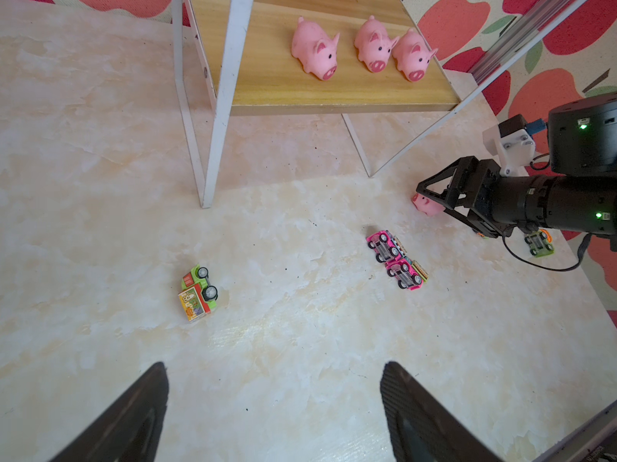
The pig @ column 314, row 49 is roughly 4.2 centimetres across.
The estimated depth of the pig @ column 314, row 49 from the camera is 22.2 centimetres.
